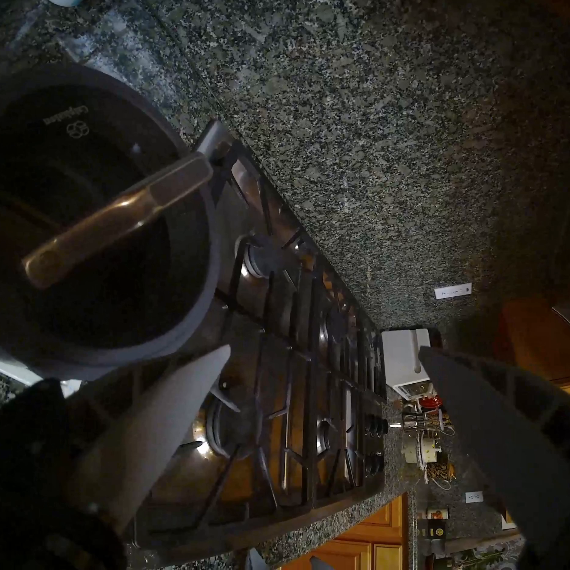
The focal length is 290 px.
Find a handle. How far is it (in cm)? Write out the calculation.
Location: (138, 205)
Endpoints: (108, 204), (127, 234)
Span in pixels = sqrt((127 - 108)^2 + (234 - 204)^2) = 36 px
Real span: about 1.2 cm
Depth = focal length * real span / span in pixels = 290 * 1.2 / 36 = 9.7 cm
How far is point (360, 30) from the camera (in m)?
0.341
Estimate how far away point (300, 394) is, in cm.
46.4
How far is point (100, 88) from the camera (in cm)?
12.1
